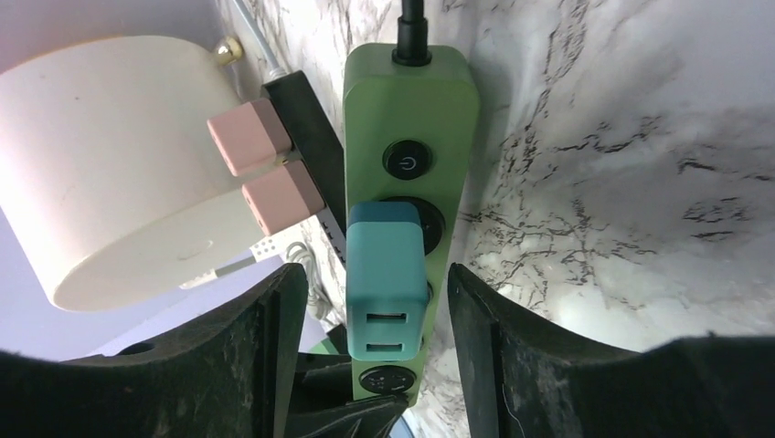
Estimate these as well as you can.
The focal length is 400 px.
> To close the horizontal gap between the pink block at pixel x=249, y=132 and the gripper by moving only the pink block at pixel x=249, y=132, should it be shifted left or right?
right
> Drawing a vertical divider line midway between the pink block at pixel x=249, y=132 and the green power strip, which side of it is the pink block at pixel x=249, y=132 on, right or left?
left
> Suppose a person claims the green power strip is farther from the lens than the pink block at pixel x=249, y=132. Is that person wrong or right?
wrong
